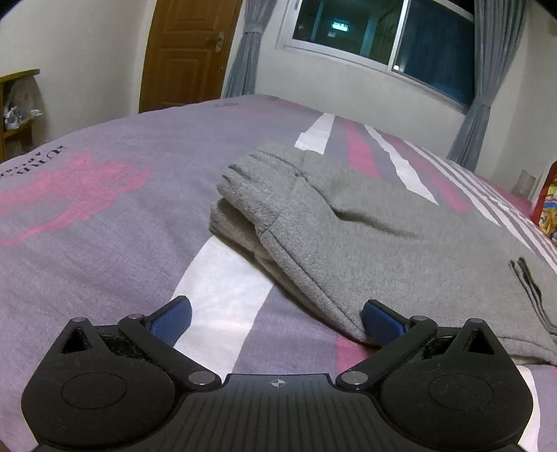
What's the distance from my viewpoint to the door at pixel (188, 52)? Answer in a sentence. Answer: The door at pixel (188, 52) lies at roughly 1.54 meters from the camera.
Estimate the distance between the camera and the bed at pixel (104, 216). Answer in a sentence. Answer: The camera sees the bed at pixel (104, 216) at a depth of 0.16 meters.
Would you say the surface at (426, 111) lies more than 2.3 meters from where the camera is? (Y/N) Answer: N
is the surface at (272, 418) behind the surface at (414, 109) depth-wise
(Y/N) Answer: N
